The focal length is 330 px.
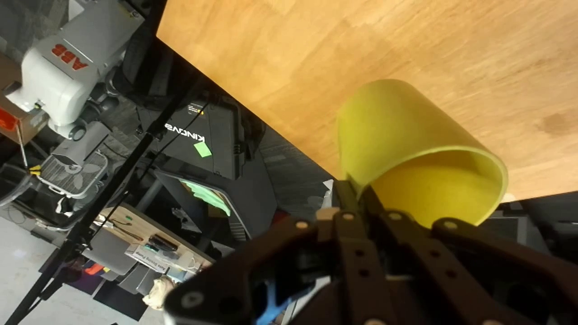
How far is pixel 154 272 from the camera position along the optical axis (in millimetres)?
3270

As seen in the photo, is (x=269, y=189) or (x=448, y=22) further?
(x=269, y=189)

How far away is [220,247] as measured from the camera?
11.113 ft

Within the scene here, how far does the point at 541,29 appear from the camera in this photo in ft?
1.07

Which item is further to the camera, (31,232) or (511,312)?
(31,232)

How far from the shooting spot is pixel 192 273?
2460 mm

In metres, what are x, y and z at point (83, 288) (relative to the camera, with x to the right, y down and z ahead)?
(-2.856, 1.719, 4.583)

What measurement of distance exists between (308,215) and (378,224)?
267.2 cm

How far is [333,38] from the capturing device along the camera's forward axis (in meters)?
0.43

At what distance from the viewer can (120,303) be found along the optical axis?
4.65 metres

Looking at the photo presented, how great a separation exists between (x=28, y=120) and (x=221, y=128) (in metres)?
2.43

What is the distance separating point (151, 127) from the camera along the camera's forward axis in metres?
0.82

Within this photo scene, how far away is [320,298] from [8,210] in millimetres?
5868

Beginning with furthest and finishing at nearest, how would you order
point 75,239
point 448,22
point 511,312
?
point 75,239
point 448,22
point 511,312

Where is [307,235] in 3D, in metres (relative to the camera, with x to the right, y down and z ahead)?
(0.006, 0.025, 0.116)

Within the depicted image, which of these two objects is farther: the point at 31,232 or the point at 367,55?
the point at 31,232

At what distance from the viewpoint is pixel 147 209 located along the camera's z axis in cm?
228.1

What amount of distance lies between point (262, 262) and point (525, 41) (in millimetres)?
382

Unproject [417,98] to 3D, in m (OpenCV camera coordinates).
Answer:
(0.070, -0.036, 0.182)

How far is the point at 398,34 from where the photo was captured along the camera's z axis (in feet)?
1.28

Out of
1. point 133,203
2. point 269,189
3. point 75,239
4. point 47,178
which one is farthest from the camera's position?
point 47,178

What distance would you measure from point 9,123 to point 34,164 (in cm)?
96.6

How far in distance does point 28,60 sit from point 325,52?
1.43 meters
